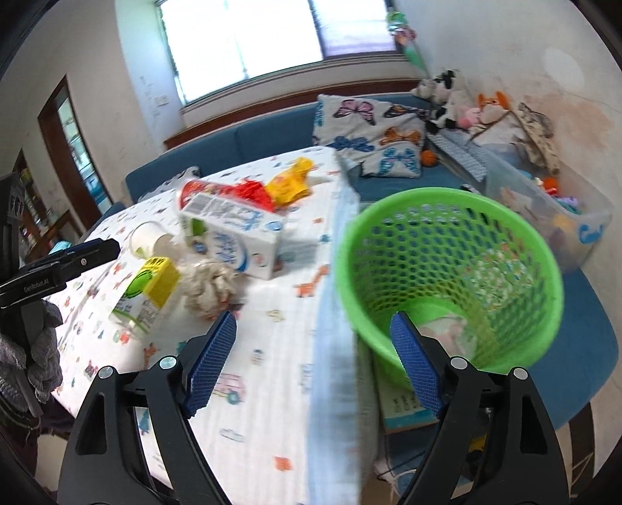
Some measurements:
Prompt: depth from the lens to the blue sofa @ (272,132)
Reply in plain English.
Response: Seen from the camera, the blue sofa @ (272,132) lies at a depth of 123 cm.

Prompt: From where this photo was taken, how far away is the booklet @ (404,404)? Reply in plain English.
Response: The distance from the camera to the booklet @ (404,404) is 31 cm.

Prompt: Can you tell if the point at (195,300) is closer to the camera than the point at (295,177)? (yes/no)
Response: Yes.

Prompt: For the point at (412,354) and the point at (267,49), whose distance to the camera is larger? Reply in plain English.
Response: From the camera's viewpoint, the farther of the point at (412,354) and the point at (267,49) is the point at (267,49).

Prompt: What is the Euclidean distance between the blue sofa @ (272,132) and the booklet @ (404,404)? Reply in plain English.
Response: Taking depth into account, the blue sofa @ (272,132) and the booklet @ (404,404) are 136 cm apart.

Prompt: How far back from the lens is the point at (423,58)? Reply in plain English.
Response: Seen from the camera, the point at (423,58) lies at a depth of 104 cm.

